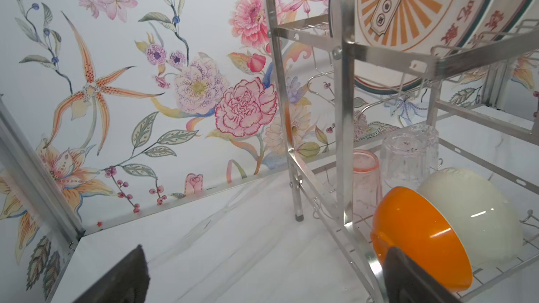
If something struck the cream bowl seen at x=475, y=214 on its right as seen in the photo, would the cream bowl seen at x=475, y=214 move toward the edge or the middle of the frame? The middle
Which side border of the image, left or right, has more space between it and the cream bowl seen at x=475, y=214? Left
